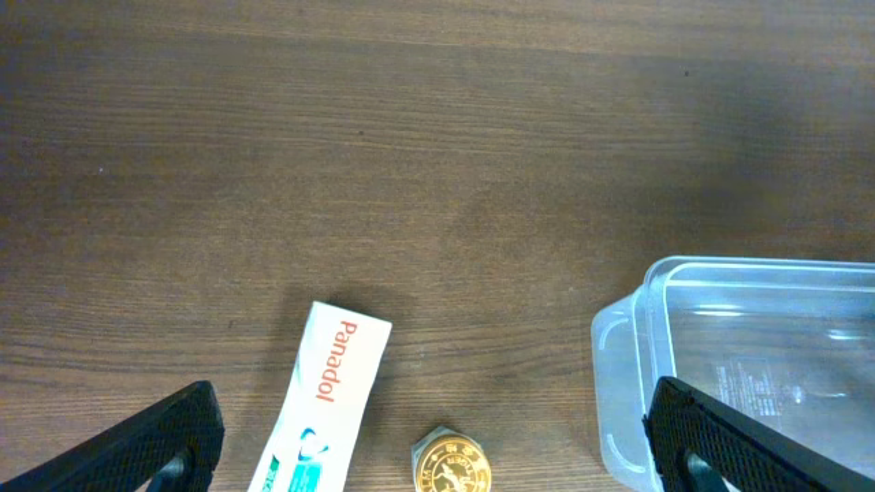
I need to move sideways to line up with the small gold-lidded jar located at (451, 465), and the move is 0.3 inches to the right.
For the fingers to line up with the container located at (755, 327), the hand should shift 9.2 inches to the right.
To bring the tool in line with the white Panadol box located at (311, 443), nudge it left.
The forward offset of the white Panadol box located at (311, 443) from the gripper's fingertips along the tool axis is 3.9 inches.
